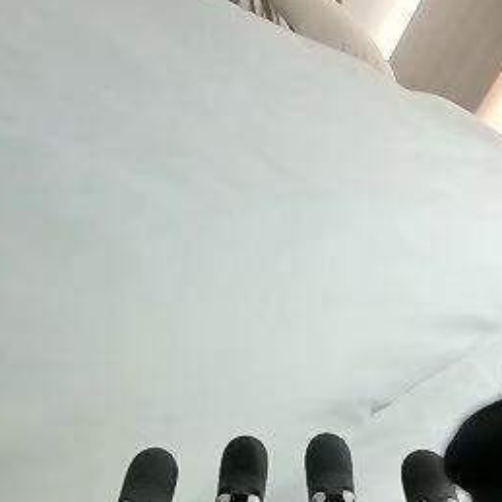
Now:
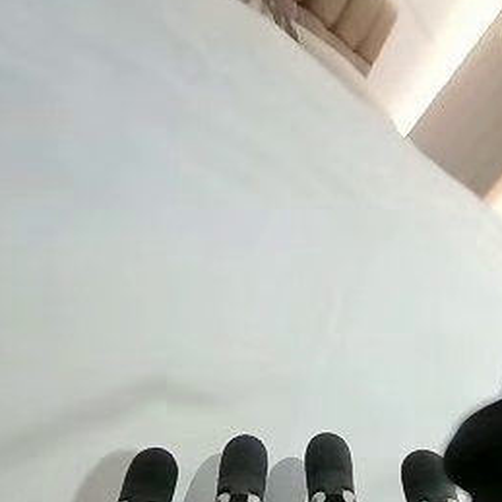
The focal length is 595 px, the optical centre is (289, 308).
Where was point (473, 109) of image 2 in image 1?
[462, 10]
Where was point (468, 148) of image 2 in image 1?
[461, 52]
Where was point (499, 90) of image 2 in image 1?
out of view
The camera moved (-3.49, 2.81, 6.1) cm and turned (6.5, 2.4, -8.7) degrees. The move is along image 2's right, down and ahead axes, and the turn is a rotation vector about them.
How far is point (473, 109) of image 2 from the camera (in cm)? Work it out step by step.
In image 1: (462, 10)
Lens distortion: small
With the camera's turn undone = (462, 10) rotated by (-6.5, -2.4, 8.7) degrees = (464, 118)
Shift in x = 464 - 473 = -9 px, too small to triangulate
Estimated depth: about 300.2 cm
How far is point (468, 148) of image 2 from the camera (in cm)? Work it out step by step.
In image 1: (461, 52)
Lens distortion: small
With the camera's turn undone = (461, 52) rotated by (-6.5, -2.4, 8.7) degrees = (458, 156)
Shift in x = 458 - 468 = -10 px
Pixels from centre = 458 - 289 = 169 px
Depth = (focal length * move right - pixels from centre * move ahead) / shift = (595 * (-3.49) - 169 * 6.1) / (-10) = (-2076.55 - 1030.9) / (-10) = -3107.45 / (-10) = 310.7 cm
